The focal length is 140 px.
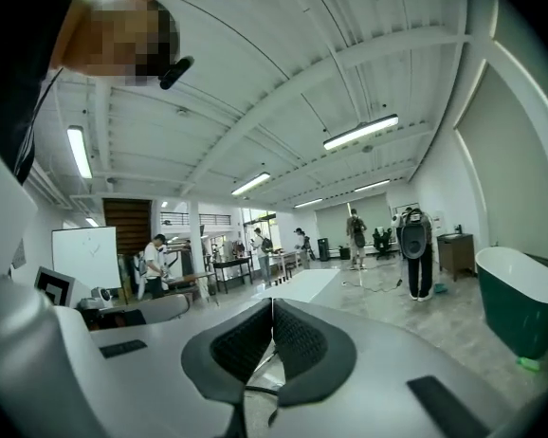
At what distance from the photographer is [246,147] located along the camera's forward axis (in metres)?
2.420

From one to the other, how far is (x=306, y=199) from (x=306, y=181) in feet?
3.147

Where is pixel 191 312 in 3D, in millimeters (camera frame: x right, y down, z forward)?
(-1739, 1924, 2393)

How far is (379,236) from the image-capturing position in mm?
4322

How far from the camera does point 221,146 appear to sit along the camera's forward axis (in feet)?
6.742

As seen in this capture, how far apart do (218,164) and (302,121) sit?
1.809 m

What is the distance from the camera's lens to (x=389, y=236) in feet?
14.230

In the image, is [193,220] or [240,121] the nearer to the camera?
[240,121]

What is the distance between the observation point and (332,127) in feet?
6.888

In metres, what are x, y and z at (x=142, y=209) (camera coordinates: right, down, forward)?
(-3.761, -0.348, 3.282)

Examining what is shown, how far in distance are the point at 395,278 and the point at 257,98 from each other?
4.143m

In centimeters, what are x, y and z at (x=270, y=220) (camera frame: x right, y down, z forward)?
(-12.0, 5.2, 523.0)

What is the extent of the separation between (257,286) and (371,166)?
4851 millimetres

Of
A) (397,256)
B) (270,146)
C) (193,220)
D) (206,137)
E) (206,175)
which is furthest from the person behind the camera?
(397,256)

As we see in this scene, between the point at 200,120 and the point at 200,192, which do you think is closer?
the point at 200,120

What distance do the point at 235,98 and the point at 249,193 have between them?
3063mm

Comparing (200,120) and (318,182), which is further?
(318,182)

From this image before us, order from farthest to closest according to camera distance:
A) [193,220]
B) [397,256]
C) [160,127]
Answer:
[397,256], [193,220], [160,127]

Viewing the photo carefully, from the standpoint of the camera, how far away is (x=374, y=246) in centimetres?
458.4

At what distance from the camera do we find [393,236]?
486.7 cm

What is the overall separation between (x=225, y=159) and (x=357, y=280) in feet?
13.173

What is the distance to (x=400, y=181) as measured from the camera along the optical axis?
4083mm

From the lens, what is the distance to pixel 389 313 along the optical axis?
4.588 feet
